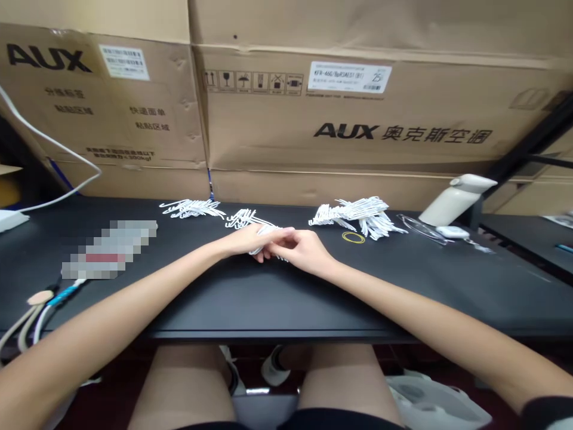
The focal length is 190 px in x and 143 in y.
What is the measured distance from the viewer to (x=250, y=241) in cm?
27.7

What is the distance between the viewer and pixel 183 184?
18.66 inches

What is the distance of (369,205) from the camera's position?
46.2cm

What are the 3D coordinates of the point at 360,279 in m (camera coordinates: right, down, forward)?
(0.099, 0.115, 0.262)

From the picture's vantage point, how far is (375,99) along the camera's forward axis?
0.38m

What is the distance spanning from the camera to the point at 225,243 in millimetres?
270

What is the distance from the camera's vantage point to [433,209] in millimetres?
549

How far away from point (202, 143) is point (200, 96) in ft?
0.36

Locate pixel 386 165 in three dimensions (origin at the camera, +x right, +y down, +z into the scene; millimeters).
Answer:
(243, -161, 488)

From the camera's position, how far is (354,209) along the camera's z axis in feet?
1.45

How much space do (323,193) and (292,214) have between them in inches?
5.38

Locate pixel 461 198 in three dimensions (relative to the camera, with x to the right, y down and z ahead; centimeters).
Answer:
(42.1, -5.3, 50.0)

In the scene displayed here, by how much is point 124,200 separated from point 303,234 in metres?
0.53

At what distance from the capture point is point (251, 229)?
31.5 centimetres

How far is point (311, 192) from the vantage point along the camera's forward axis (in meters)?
0.56
